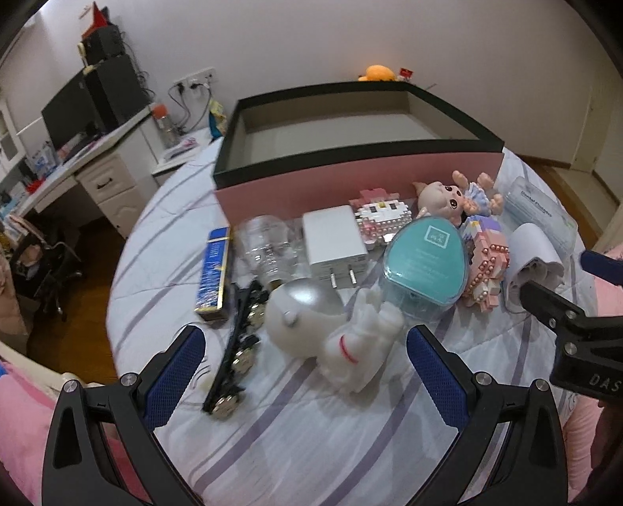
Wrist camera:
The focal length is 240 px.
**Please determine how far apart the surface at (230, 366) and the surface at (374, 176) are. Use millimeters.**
It's about 172 millimeters.

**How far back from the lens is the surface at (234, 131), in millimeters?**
253 millimeters or so.

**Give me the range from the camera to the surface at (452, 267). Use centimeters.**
Roughly 12.8 centimeters from the viewpoint.

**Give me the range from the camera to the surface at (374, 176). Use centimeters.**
It's roughly 18.6 centimeters from the lens.

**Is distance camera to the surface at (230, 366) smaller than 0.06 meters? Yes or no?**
No

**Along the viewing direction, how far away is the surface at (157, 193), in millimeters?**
Close to 276 millimeters.

